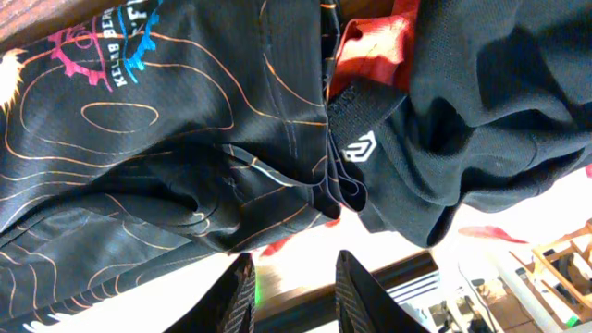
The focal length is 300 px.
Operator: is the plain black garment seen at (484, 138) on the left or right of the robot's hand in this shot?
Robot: right
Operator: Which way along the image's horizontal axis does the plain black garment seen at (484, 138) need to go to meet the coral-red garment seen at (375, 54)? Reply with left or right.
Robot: left
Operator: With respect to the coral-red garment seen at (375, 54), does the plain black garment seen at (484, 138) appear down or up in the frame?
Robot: down
